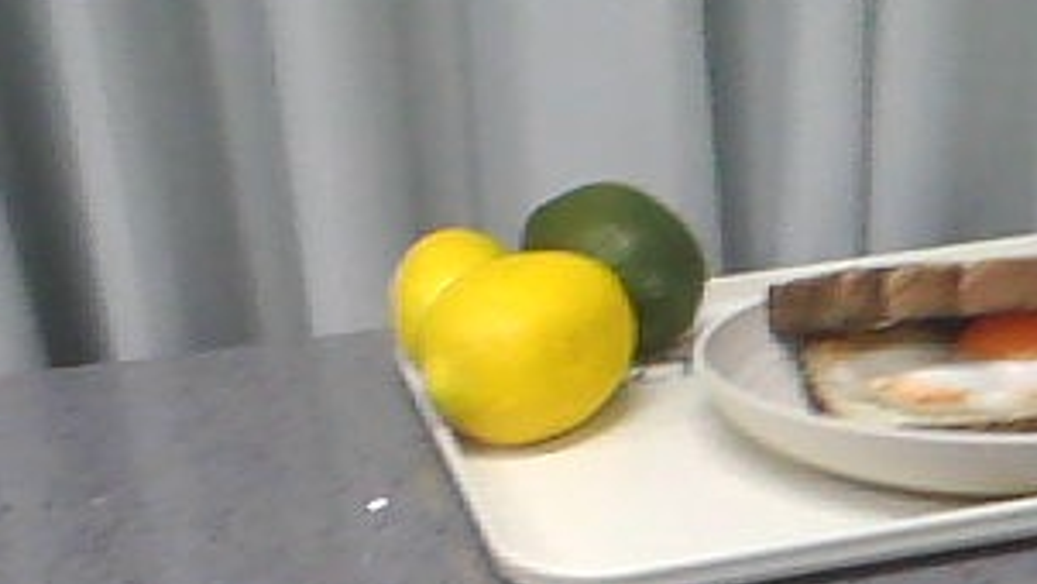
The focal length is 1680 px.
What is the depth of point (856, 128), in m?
0.75
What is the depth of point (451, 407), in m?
0.56
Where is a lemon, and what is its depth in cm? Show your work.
Pixel: (527, 338)
Endpoints: (420, 348), (633, 348)
Size in the image = 633 - 420 = 213 px
Physical size ≈ 7.4 cm
Distance = focal length · physical size / size in the image = 1680 · 7.4 / 213 = 58.4 cm
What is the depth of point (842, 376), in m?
0.54
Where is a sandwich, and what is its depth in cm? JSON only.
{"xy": [1028, 338], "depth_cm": 53.7}
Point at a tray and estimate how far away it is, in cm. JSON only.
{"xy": [654, 506], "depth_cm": 52.0}
